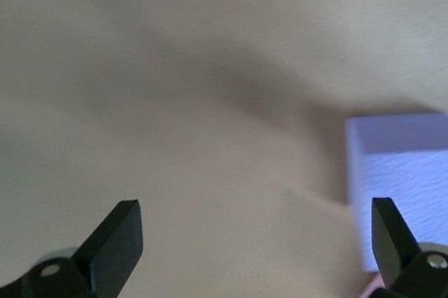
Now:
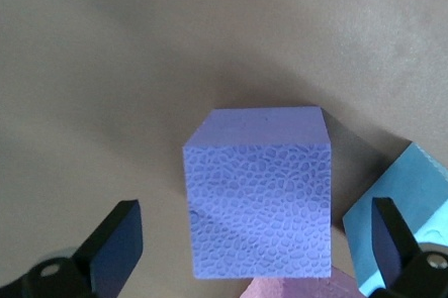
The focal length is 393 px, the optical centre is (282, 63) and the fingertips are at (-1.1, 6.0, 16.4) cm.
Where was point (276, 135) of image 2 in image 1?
[437, 142]
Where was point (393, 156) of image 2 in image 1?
out of view
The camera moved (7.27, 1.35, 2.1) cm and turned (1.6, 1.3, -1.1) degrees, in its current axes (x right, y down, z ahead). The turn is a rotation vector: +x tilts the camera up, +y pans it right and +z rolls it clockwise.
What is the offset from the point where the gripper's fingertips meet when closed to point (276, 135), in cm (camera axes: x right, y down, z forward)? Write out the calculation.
Same point in image 1: (437, 142)
Lens distortion: small
With the camera's turn undone = (437, 142) rotated by (-1.6, -1.3, 1.1) degrees = (426, 156)
Disparity in x = 426 - 276 = 150 px
Pixels from centre = 426 - 282 = 144 px
Depth = (focal length * move right - pixels from centre * move ahead) / disparity = (393 * 7.27 - 144 * 2.1) / 150 = (2857.11 - 302.4) / 150 = 2554.71 / 150 = 17.0 cm
Right of the camera = (x - centre x) * depth / focal length = (276 - 282) * 17.0 / 393 = -0.3 cm
Down from the camera = (y - centre y) * depth / focal length = (135 - 63) * 17.0 / 393 = 3.1 cm
From the fingertips = (right, down, depth) - fingertips = (-0.3, 3.1, 17.0) - (-1.1, 6.0, 16.4) = (0.8, -2.9, 0.6) cm
Between the fingers? no
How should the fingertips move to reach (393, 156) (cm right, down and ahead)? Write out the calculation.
Same point in image 1: out of view, so can't triangulate
Depth by eye ~ 21.9 cm
Right of the camera = (x - centre x) * depth / focal length = (393 - 282) * 21.9 / 393 = 6.2 cm
Down from the camera = (y - centre y) * depth / focal length = (156 - 63) * 21.9 / 393 = 5.2 cm
From the fingertips = (right, down, depth) - fingertips = (6.2, 5.2, 21.9) - (-1.1, 6.0, 16.4) = (7.3, -0.8, 5.5) cm
Between the fingers? no
